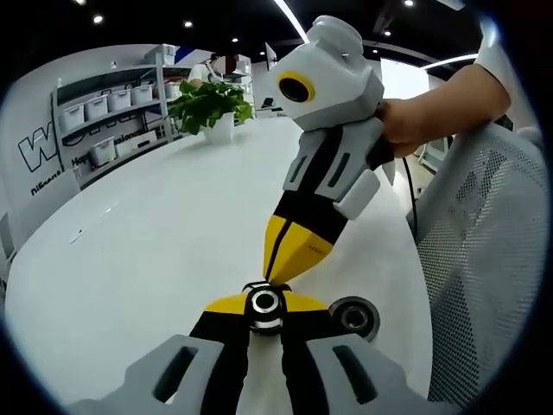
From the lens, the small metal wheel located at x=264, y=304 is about 122 millimeters away.
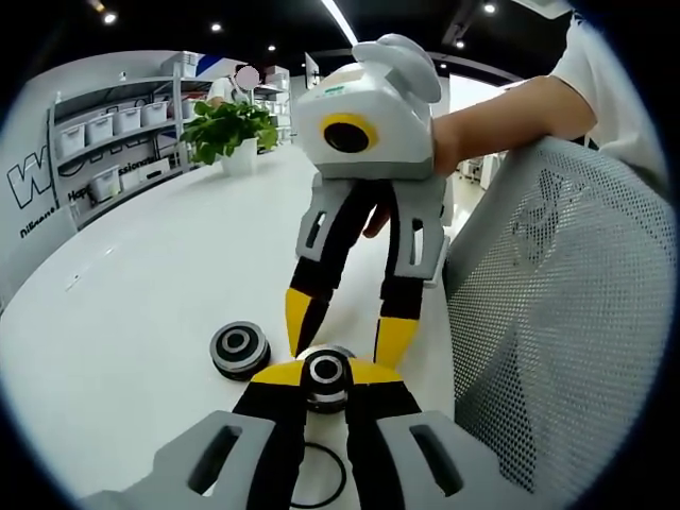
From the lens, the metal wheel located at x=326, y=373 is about 119 millimeters away.
